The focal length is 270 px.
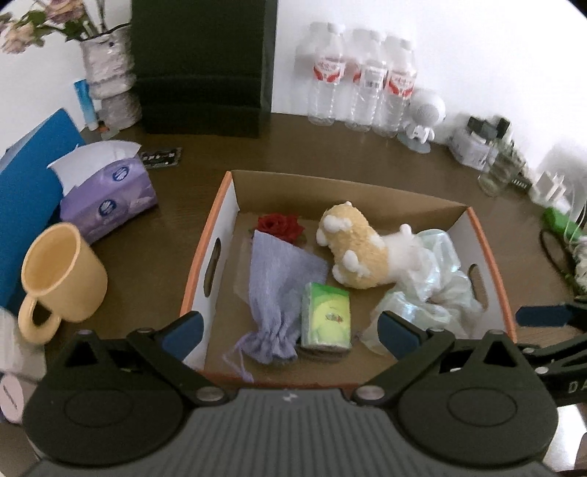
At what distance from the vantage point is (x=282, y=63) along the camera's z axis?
47.5 cm

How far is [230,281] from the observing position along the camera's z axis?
306 millimetres

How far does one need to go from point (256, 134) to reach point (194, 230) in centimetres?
24.1

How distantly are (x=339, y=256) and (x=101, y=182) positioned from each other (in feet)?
1.03

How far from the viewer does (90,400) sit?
4.6 cm

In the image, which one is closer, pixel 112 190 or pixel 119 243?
pixel 112 190

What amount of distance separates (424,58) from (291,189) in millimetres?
430

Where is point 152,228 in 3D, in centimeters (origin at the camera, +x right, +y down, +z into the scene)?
(-19.2, -2.6, 34.4)

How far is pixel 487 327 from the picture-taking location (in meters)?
0.26

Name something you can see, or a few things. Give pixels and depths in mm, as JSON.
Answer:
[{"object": "green tissue pack", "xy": [325, 316], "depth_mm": 260}]

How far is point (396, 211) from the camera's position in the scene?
0.35 meters

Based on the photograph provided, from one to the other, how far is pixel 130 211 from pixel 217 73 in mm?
268

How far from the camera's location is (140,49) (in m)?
0.34

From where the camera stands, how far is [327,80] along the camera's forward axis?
0.45 meters

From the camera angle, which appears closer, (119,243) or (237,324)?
(237,324)

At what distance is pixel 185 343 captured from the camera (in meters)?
0.11

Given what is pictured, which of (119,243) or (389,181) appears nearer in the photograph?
(119,243)

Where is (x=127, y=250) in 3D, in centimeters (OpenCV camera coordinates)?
(-21.9, 0.4, 32.0)
